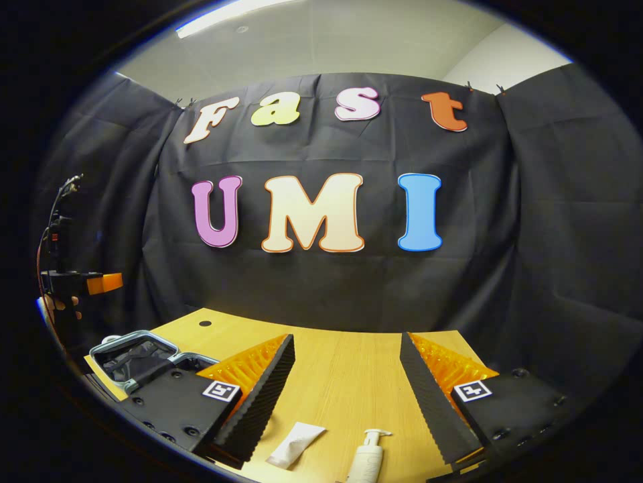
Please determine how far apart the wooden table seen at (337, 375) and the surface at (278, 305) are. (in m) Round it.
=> Close to 0.41 metres.
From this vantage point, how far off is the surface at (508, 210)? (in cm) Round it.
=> It's roughly 63 centimetres from the lens.
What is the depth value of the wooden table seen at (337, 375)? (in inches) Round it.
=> I'd say 19 inches.
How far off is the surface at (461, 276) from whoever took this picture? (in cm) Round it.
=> It's about 68 centimetres away.
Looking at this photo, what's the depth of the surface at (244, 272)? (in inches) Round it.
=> Roughly 32 inches from the viewpoint.
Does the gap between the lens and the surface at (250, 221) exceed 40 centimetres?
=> Yes
